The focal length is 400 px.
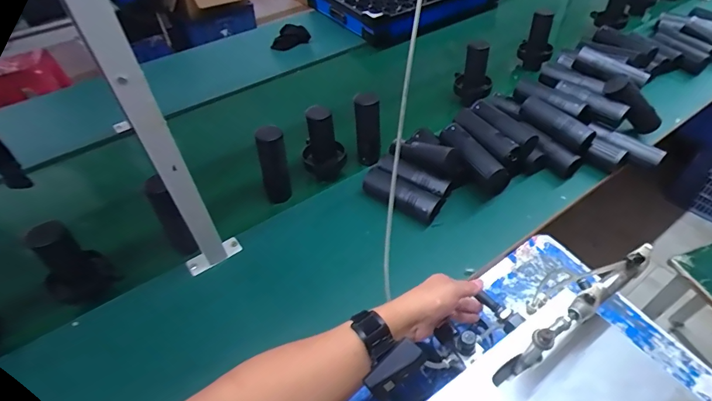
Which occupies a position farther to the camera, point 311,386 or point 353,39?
point 353,39

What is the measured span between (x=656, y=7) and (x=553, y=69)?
88.5 centimetres

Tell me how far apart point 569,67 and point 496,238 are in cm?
53.7

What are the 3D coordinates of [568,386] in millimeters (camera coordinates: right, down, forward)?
(242, 212, 461)

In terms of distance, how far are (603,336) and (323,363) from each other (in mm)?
350

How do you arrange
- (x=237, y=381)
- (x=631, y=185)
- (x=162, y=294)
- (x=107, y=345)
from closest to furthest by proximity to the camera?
(x=237, y=381) → (x=107, y=345) → (x=162, y=294) → (x=631, y=185)

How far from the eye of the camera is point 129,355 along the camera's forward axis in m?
0.626

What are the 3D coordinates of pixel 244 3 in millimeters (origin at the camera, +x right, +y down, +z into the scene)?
(-698, -1230, 2520)

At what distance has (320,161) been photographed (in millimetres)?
933

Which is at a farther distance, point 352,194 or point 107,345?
point 352,194

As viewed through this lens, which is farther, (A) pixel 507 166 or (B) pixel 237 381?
(A) pixel 507 166

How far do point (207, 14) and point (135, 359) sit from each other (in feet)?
7.638

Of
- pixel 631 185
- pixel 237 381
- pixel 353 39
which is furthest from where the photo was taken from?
pixel 631 185

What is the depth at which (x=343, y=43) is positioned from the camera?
1.352 m

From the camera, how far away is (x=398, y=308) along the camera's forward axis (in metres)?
0.488

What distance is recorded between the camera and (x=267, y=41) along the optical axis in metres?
1.537

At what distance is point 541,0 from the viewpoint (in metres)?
1.850

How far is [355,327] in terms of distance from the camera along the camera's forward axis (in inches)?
18.81

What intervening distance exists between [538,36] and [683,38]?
47.0cm

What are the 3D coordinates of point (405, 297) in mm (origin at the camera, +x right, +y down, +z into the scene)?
(62, 121, 502)

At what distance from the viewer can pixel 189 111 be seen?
43.37 inches

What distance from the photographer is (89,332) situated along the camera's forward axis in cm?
66.2

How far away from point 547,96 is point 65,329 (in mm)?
1096
